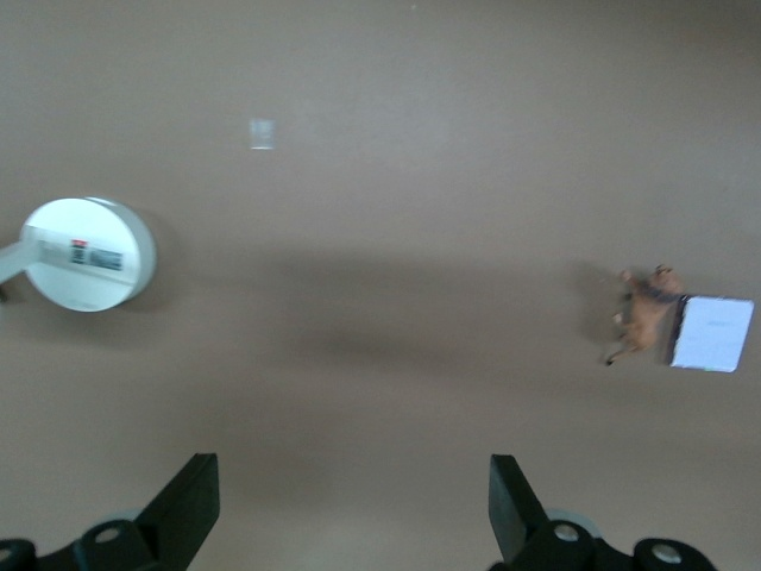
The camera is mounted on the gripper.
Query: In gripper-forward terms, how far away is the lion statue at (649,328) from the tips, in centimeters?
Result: 32.6 centimeters
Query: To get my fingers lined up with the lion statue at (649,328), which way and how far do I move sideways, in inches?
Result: right by 11.6 inches
